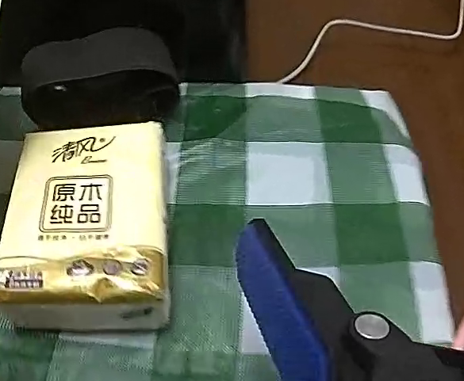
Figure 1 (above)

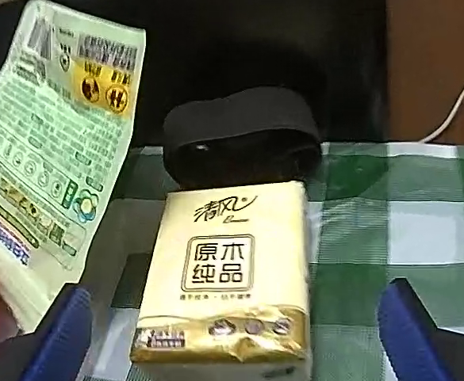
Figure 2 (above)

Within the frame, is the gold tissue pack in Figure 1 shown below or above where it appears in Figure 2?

Above.

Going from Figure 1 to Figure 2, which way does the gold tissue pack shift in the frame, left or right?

Right.

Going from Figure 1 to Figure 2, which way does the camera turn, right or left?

Left.

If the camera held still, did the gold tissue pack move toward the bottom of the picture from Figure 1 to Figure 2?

Yes.

